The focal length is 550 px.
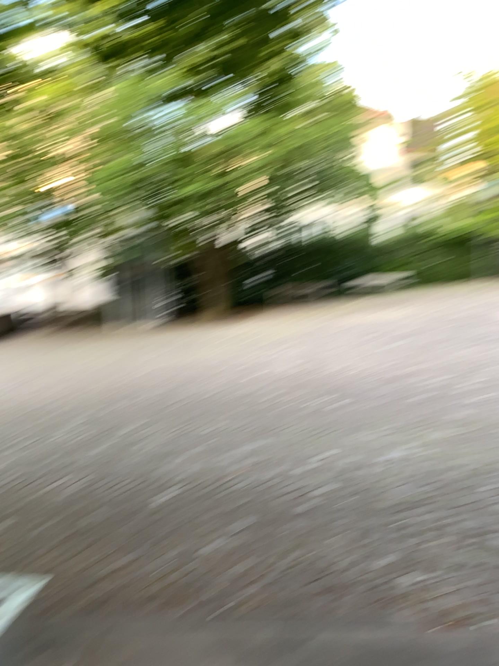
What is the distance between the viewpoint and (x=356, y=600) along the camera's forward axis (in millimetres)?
2723

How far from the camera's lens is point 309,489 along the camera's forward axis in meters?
4.16

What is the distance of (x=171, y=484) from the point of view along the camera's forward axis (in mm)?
4574

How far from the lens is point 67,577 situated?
3.18m

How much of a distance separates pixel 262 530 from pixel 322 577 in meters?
0.69

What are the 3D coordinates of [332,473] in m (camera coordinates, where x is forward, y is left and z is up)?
(4.41, -0.65, -1.13)

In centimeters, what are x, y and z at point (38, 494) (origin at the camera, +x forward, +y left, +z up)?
(469, 179, -138)

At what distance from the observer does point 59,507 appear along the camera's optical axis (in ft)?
14.2

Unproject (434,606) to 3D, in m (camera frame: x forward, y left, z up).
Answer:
(2.63, -0.87, -1.31)

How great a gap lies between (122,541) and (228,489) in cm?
98

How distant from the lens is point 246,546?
11.2ft

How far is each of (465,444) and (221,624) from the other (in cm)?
290

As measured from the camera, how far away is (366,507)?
12.4 ft

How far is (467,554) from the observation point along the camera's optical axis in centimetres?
310

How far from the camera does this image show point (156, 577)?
10.2 feet
